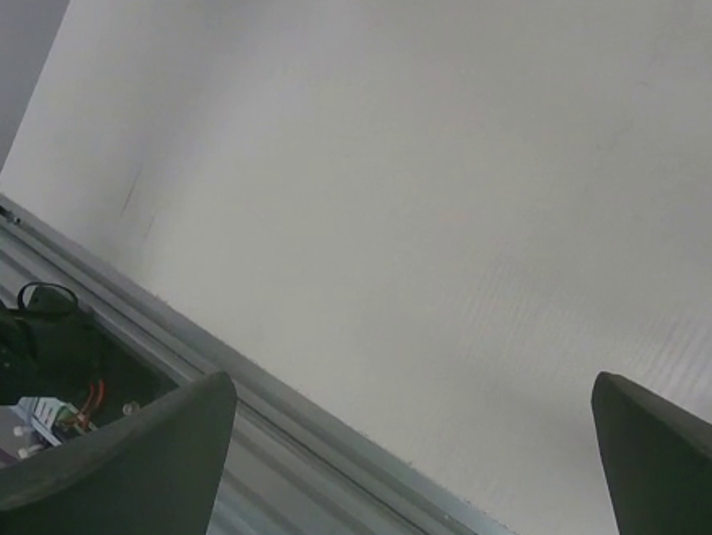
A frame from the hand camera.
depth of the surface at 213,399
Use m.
~0.138 meters
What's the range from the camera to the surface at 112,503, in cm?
~9.3 centimeters
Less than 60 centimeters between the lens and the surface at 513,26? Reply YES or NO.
YES
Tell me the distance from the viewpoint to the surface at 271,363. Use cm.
~46.5 centimeters
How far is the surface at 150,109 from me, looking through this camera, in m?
~0.599 meters
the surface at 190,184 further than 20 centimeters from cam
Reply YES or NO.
YES
